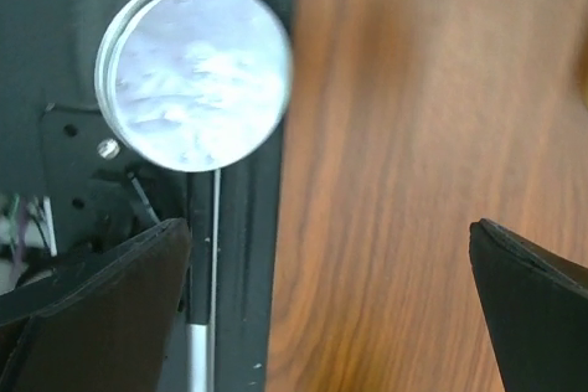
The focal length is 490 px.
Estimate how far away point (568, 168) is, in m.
0.245
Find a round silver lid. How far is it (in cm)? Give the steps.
Pixel: (192, 66)
Edges: (96, 75), (290, 75)
Size in the image = 290 − 96 = 194 px
Physical size ≈ 8.4 cm
Distance from the camera = focal length × physical size ÷ size in the image = 490 × 8.4 ÷ 194 = 21.2 cm
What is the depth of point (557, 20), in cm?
21.5
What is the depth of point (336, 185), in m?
0.253
